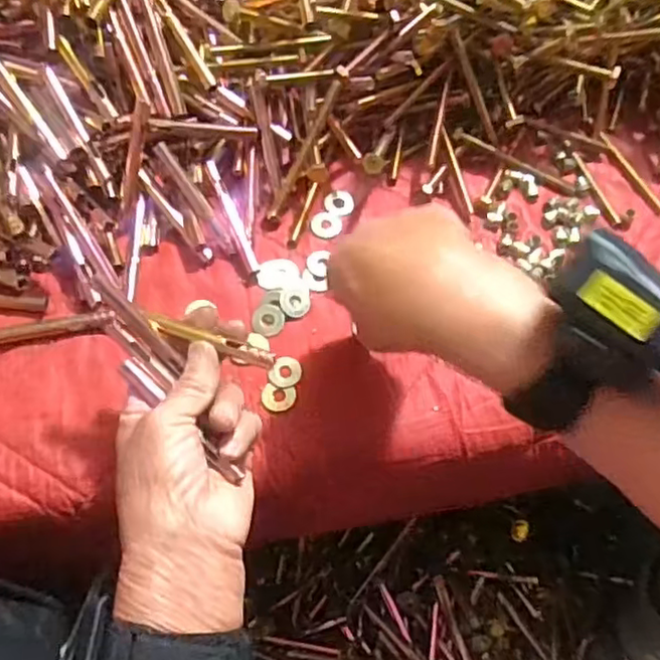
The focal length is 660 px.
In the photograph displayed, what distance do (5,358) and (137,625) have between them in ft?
0.69

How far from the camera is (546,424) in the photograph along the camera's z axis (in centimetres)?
28.4

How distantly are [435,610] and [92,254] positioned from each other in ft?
1.39

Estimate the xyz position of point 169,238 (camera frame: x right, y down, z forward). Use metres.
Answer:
(-0.112, -0.063, 0.462)

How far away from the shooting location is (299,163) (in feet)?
1.54

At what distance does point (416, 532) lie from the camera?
25.33 inches

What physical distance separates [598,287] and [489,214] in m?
0.25

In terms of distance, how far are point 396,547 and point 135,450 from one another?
381 mm

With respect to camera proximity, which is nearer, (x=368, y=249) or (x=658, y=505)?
(x=658, y=505)

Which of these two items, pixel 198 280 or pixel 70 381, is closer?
pixel 70 381

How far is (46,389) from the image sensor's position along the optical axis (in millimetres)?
409

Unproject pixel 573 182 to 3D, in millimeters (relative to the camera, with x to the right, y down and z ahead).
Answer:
(188, -113, 510)

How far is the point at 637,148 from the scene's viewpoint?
53.2cm

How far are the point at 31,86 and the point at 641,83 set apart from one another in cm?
46.6

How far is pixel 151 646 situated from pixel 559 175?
429 millimetres

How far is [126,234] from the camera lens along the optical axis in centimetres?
45.8

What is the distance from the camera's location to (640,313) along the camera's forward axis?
241 mm

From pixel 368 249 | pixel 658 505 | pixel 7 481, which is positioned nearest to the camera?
pixel 658 505

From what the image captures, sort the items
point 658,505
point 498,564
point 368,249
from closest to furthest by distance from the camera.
point 658,505, point 368,249, point 498,564

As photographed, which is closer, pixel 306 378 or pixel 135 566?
pixel 135 566

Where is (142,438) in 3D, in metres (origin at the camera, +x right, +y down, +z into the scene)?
(-0.090, 0.052, 0.318)

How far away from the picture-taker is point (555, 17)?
480 millimetres

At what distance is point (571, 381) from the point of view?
266 mm
